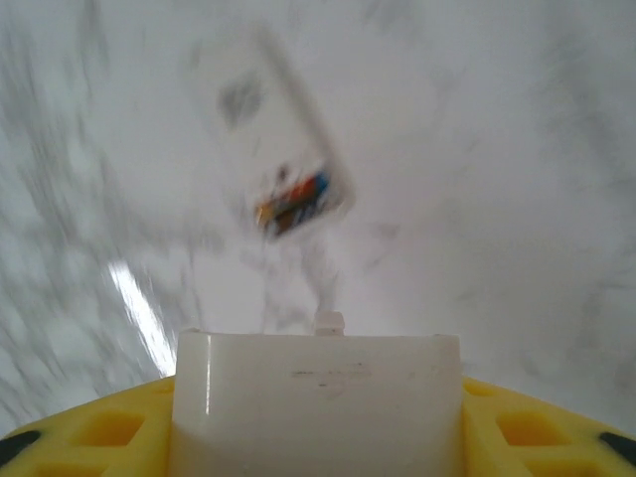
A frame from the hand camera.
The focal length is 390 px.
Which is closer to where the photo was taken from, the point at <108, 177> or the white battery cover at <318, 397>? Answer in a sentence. The nearer to the camera, of the point at <108, 177> and the white battery cover at <318, 397>, is the white battery cover at <318, 397>.
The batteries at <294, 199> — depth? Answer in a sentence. The estimated depth of the batteries at <294, 199> from the camera is 217mm.
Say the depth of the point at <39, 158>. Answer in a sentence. Measured from the camera, the point at <39, 158> is 246mm away.
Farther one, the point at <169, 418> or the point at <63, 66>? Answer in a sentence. Seen from the camera, of the point at <169, 418> and the point at <63, 66> the further one is the point at <63, 66>.
